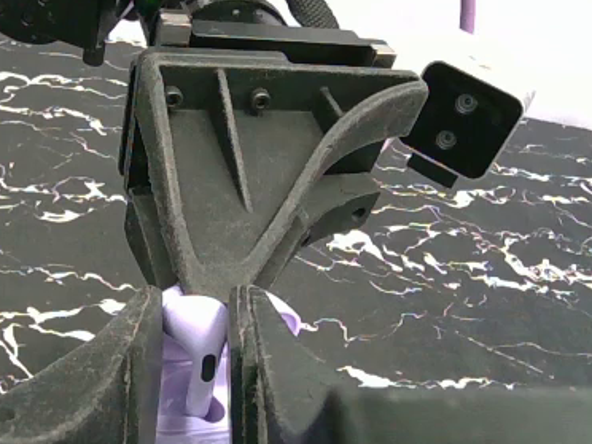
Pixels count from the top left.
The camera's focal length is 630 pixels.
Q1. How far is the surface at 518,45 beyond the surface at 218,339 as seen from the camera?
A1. 557 mm

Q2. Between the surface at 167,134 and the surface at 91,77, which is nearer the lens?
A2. The surface at 167,134

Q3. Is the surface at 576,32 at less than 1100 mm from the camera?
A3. Yes

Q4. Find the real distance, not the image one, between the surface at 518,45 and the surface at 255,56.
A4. 579 mm

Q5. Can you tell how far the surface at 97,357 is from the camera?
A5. 93 mm

